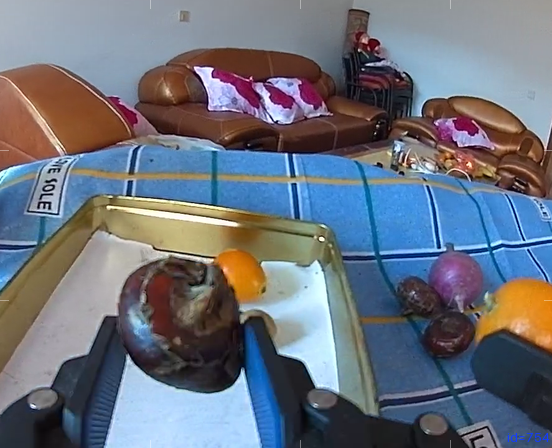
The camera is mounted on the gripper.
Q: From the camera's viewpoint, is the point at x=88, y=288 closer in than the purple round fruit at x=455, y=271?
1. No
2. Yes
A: 2
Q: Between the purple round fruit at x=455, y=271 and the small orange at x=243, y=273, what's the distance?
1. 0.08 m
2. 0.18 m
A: 2
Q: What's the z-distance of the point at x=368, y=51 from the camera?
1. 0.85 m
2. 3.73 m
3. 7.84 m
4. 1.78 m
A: 2
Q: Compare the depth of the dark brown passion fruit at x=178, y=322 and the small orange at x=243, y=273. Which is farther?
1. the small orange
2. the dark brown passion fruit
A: 1
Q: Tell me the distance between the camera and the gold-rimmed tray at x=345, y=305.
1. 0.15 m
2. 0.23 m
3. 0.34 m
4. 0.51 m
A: 2
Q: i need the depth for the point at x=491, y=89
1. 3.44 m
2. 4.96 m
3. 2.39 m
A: 1
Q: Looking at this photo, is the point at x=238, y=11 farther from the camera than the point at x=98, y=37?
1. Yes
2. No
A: 1
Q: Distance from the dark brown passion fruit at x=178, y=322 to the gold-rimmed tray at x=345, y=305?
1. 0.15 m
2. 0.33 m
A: 1
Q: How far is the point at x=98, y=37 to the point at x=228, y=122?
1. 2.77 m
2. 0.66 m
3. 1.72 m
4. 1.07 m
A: 4
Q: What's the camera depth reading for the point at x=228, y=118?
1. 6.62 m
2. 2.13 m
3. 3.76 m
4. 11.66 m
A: 2
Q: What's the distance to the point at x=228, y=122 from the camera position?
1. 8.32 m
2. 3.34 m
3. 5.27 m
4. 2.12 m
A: 4
